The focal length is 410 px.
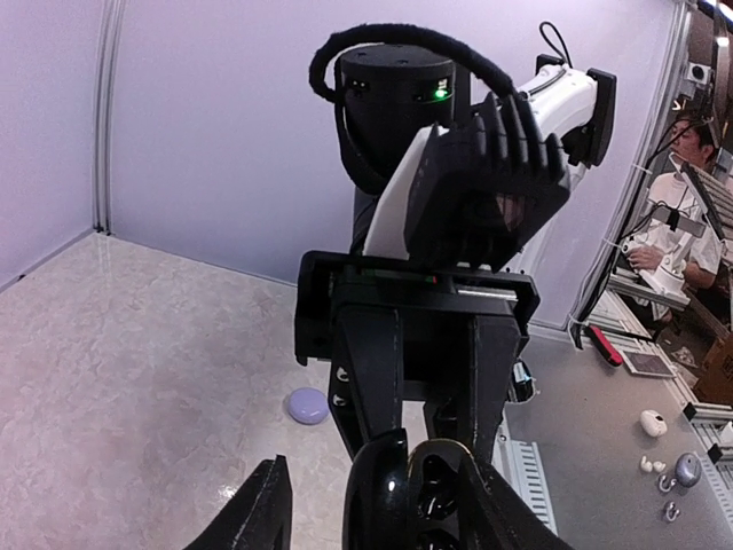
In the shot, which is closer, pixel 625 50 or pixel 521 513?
pixel 521 513

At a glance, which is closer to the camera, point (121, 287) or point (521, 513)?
point (521, 513)

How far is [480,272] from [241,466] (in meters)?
0.33

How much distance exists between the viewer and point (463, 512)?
8.7 centimetres

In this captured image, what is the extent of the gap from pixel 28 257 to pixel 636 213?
111.6cm

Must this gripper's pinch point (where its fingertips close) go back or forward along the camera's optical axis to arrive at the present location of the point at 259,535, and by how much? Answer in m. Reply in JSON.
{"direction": "back", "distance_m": 0.028}

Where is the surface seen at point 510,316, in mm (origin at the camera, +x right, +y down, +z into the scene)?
(53, 15, 144)

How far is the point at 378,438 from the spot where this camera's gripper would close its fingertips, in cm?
1.7

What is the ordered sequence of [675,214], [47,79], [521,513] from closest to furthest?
[521,513]
[47,79]
[675,214]

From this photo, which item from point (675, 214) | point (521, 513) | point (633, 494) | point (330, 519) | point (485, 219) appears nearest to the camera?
point (521, 513)

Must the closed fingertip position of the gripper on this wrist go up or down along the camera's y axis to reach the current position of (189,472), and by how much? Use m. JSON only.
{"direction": "down", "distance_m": 0.143}

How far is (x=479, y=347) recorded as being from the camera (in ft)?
0.44

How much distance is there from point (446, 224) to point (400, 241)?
5.1 centimetres

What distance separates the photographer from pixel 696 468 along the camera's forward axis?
417mm

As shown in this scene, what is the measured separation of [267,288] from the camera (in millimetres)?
671

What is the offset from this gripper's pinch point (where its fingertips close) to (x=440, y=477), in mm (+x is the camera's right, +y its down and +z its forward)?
(19, 5, 8)

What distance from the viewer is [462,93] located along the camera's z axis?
183 mm

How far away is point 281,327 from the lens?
587 mm

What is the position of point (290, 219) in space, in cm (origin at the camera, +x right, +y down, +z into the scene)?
(-14.1, -10.3, 72.4)

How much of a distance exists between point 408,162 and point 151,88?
732 millimetres

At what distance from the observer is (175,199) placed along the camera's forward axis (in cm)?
72.9

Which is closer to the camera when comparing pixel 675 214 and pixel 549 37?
pixel 549 37

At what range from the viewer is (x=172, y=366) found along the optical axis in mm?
462

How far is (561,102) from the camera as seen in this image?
30.3cm

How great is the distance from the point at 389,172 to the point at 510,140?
114 millimetres

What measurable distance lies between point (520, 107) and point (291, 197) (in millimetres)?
650

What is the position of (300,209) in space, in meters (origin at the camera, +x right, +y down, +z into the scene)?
(-0.120, -0.120, 0.714)
